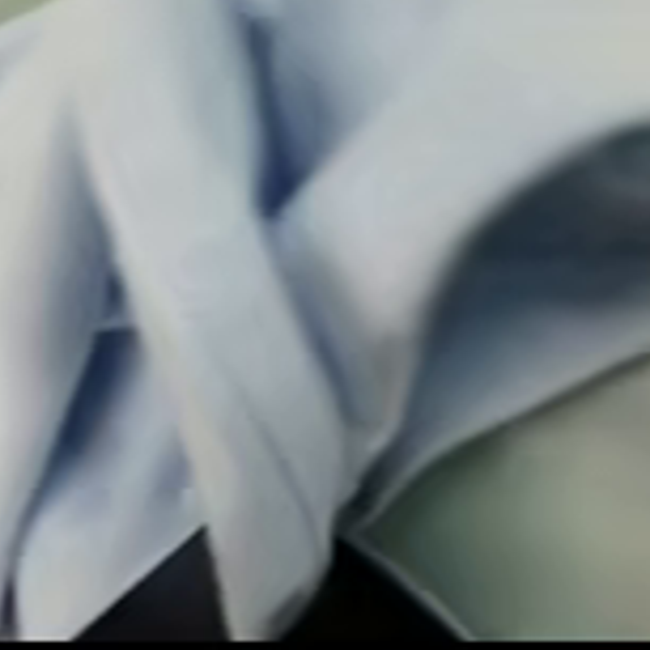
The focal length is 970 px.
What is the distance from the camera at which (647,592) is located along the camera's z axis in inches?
6.29

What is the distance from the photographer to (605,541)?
162mm

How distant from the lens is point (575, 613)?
16.8 cm

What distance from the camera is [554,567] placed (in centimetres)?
16.8

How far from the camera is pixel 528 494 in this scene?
6.58 inches

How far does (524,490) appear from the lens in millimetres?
167
